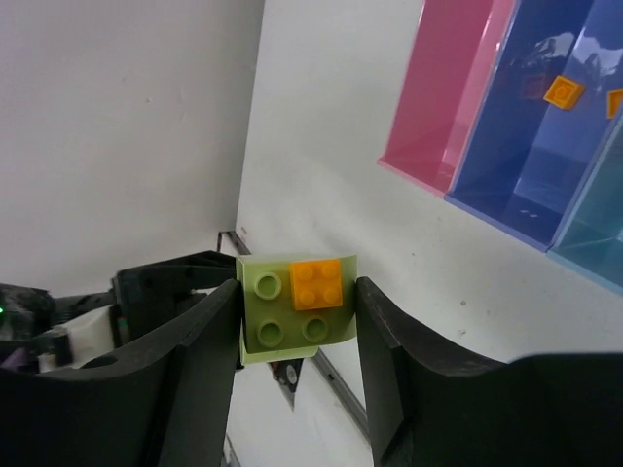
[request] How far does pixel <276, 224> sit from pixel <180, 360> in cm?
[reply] 57.3 cm
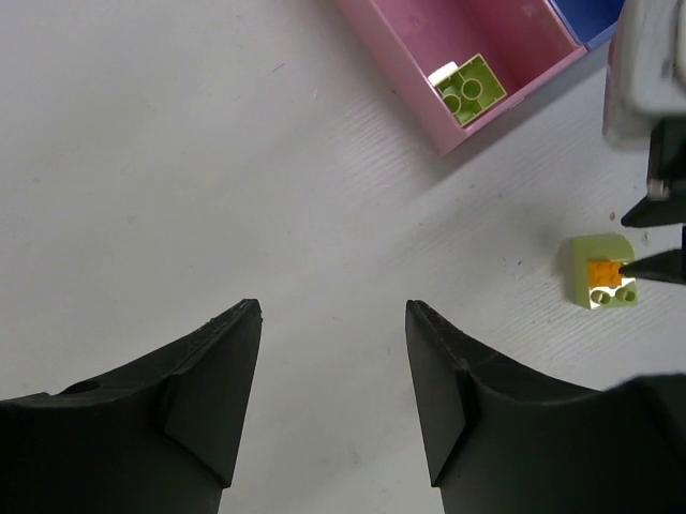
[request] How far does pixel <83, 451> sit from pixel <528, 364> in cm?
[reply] 29.9 cm
